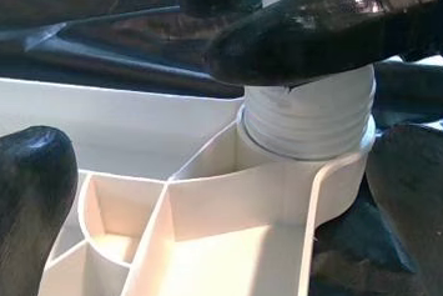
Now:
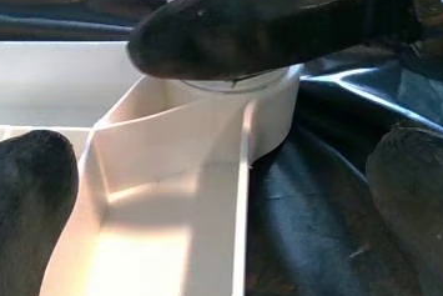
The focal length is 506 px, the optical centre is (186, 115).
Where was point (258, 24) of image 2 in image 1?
moved
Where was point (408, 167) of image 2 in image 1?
on the gripper
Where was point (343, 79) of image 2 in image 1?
hidden
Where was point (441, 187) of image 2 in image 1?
on the gripper
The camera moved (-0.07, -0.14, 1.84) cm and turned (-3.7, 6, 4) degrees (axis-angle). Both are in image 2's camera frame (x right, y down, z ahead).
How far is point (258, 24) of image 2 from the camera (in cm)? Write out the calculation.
Match in image 1: it moved, so can't triangulate
Depth by eye ≈ 12.8 cm
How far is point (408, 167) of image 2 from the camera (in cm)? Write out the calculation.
Match in image 1: it moves with the camera, so can't triangulate
Depth by eye ≈ 8.7 cm
